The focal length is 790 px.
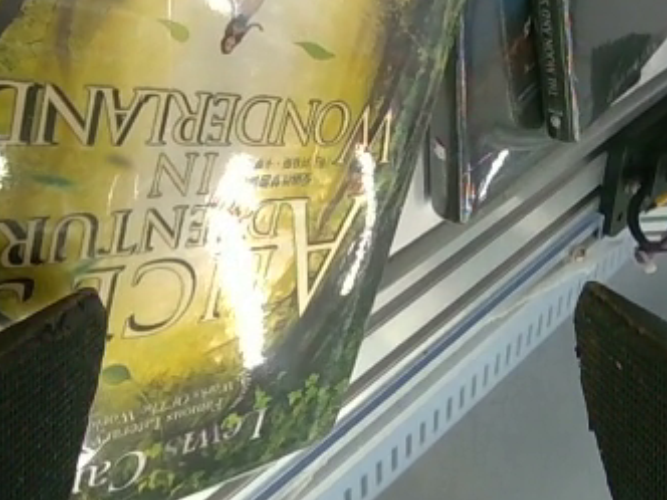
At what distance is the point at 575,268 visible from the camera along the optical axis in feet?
1.540

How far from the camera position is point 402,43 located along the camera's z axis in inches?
7.72

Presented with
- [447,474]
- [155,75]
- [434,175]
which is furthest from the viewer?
[447,474]

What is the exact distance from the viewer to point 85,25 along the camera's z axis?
132 mm

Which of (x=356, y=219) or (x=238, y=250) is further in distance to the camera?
(x=356, y=219)

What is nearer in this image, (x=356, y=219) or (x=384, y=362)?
(x=356, y=219)

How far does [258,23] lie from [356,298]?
9.7 centimetres

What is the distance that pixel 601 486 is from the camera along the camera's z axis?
748 mm

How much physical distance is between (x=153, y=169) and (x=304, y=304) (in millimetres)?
71

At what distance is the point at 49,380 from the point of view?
0.124m

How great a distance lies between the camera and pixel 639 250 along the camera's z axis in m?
0.552

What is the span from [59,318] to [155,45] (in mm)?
52

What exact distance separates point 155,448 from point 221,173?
0.072 metres

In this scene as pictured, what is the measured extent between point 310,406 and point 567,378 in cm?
35.6

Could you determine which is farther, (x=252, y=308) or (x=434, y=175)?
(x=434, y=175)

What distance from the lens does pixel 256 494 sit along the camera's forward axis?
0.321 meters

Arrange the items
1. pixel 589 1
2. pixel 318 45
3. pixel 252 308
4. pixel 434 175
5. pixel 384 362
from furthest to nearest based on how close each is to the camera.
1. pixel 384 362
2. pixel 434 175
3. pixel 589 1
4. pixel 252 308
5. pixel 318 45

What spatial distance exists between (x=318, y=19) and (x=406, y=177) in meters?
0.066

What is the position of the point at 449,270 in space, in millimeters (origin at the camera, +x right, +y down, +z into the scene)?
(54, 9, 367)

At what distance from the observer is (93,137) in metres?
0.143

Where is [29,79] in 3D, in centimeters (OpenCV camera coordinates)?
(-5.0, -2.8, 12.9)

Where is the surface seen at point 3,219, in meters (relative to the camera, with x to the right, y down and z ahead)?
(-0.057, -0.005, 0.137)

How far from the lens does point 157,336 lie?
0.582 feet
